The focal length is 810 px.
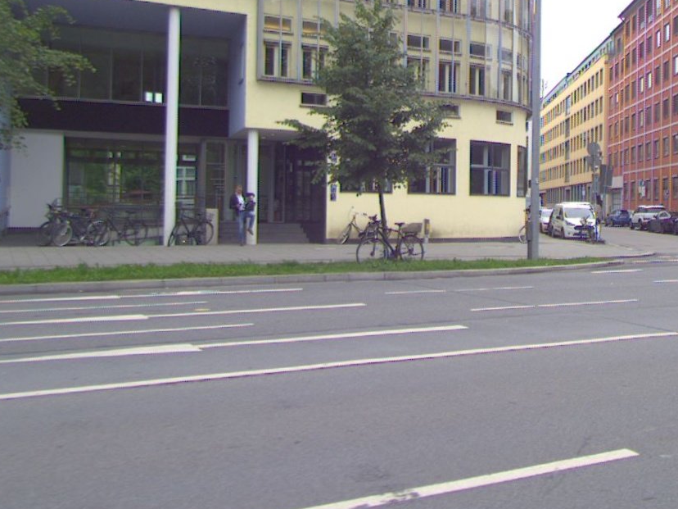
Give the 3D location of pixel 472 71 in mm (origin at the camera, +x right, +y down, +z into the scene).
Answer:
(4837, -6368, 28622)

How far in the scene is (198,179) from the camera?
29520mm

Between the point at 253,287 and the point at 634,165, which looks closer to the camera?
the point at 253,287

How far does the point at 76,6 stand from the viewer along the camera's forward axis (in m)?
26.5

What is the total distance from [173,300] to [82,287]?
2401mm

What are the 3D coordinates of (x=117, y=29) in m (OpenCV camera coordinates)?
(-7.56, -7.54, 28.75)

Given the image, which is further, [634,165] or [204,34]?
[634,165]

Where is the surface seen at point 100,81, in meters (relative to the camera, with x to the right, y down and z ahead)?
(-8.57, -6.11, 30.47)

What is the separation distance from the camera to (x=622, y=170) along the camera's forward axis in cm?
7542

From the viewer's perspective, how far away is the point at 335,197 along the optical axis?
87.8 ft

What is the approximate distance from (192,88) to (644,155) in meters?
48.3

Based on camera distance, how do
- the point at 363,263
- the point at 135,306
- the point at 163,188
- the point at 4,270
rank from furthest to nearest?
the point at 163,188 > the point at 363,263 > the point at 4,270 > the point at 135,306

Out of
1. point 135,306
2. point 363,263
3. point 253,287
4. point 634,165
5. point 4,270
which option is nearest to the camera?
point 135,306

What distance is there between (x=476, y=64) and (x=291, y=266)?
1599 cm

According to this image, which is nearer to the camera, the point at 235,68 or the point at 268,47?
the point at 235,68

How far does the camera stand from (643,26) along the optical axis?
67662 millimetres

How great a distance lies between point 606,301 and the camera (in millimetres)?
10602

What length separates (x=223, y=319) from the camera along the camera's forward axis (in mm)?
8897

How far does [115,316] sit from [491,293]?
5.17 meters

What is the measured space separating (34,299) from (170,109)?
1469cm

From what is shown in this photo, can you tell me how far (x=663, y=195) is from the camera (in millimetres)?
62062

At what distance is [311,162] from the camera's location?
16874 millimetres

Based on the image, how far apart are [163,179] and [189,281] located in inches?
467
